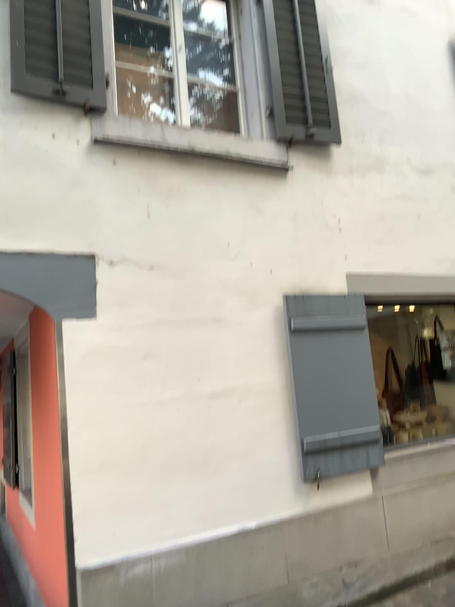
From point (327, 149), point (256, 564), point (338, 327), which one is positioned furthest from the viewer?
point (327, 149)

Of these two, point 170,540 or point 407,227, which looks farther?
point 407,227

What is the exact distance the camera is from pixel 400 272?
394cm

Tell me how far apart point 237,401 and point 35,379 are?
1.20 metres

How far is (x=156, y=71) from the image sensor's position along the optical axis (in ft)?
12.0

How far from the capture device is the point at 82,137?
2996mm

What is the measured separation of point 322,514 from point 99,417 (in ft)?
5.21

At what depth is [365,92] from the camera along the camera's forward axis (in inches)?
166

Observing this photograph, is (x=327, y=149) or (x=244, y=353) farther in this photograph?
(x=327, y=149)

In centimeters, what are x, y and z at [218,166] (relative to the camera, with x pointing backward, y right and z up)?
(-341, -7, 92)

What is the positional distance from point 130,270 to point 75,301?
38 centimetres

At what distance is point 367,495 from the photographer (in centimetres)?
346

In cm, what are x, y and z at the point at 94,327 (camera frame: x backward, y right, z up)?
(-286, -75, -14)

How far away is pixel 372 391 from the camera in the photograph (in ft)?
11.8

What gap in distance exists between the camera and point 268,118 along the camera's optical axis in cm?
368

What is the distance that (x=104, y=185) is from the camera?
303 centimetres

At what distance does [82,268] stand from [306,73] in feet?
7.57

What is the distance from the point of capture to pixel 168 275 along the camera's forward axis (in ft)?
10.2

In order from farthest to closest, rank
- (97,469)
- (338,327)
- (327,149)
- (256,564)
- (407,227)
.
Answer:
(407,227), (327,149), (338,327), (256,564), (97,469)

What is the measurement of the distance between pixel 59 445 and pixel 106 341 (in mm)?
622

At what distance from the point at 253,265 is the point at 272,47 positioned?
5.47 ft

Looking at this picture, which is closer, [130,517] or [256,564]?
[130,517]

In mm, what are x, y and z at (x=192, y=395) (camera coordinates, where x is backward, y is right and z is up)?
(-3043, -219, -566)
